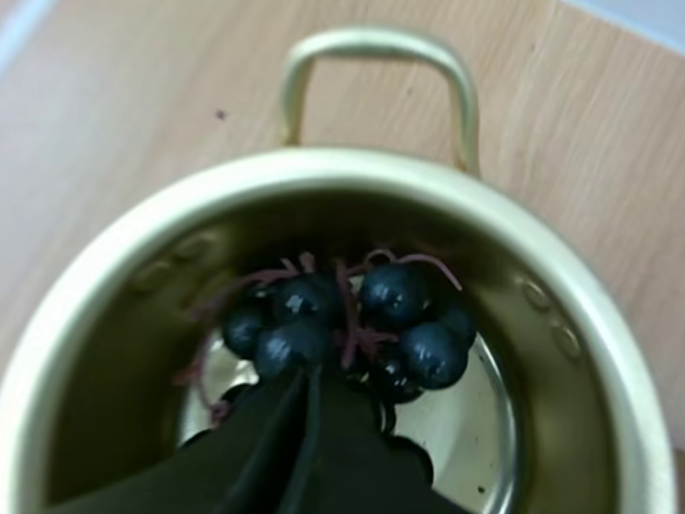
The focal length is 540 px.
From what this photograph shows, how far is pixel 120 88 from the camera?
23.2 centimetres

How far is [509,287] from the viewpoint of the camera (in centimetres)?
15.3

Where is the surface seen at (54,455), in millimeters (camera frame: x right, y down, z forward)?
(-75, 52, 143)

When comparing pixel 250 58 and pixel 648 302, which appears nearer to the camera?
pixel 648 302

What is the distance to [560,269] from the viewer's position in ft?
0.433

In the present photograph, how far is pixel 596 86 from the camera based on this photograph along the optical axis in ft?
0.701

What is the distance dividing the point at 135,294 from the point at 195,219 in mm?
28

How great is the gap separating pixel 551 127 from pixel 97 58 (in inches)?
7.76

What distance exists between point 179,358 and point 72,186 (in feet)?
0.303

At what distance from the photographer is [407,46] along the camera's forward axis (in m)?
0.127

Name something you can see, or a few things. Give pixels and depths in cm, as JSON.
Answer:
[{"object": "pot", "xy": [575, 321], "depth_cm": 13.2}]

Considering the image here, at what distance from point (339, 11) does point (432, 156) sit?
78 mm

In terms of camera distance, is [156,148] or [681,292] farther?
[156,148]

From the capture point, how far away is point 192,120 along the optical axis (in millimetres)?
226

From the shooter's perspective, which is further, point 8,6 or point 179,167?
point 8,6

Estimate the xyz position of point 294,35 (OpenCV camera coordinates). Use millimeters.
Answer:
(-21, -96, 230)

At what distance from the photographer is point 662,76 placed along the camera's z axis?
0.695 feet

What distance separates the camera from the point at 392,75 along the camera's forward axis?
222 mm
